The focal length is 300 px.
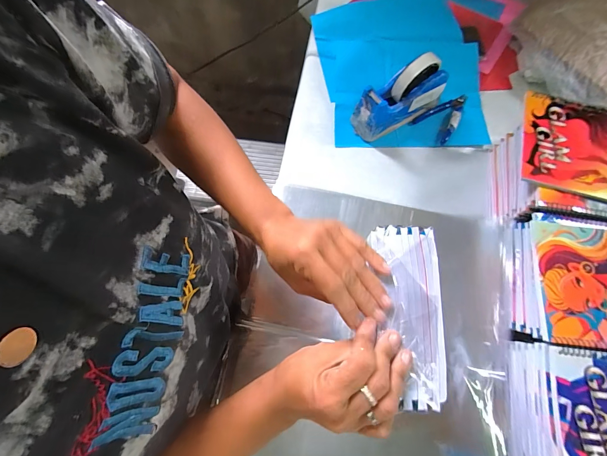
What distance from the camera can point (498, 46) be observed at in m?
0.607

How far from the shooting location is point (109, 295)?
177mm

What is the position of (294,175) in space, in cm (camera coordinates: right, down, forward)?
(-1.5, -9.2, 52.6)

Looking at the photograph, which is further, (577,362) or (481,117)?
(481,117)

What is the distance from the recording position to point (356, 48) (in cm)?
58.3

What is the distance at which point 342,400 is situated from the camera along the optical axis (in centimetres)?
21.4

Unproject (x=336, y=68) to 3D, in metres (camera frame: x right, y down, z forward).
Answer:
(0.065, -0.314, 0.593)

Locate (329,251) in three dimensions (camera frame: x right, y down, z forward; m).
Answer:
(0.022, 0.020, 0.251)

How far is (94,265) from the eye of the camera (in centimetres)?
17.2

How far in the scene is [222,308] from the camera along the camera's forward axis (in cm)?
32.0

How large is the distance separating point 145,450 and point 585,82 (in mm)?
800

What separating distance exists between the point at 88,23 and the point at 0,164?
0.366ft

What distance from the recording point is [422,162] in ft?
1.761

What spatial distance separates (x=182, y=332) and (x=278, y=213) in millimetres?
140

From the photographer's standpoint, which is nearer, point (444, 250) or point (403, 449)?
point (403, 449)

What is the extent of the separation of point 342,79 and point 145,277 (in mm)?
522

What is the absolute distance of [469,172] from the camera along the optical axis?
0.526m

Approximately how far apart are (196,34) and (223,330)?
1070mm

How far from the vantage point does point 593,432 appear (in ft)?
1.030

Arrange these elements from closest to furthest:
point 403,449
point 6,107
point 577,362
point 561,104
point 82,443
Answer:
1. point 6,107
2. point 82,443
3. point 577,362
4. point 403,449
5. point 561,104

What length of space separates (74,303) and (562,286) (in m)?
0.480

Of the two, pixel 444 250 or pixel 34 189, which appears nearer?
pixel 34 189

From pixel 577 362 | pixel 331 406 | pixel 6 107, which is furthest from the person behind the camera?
pixel 577 362
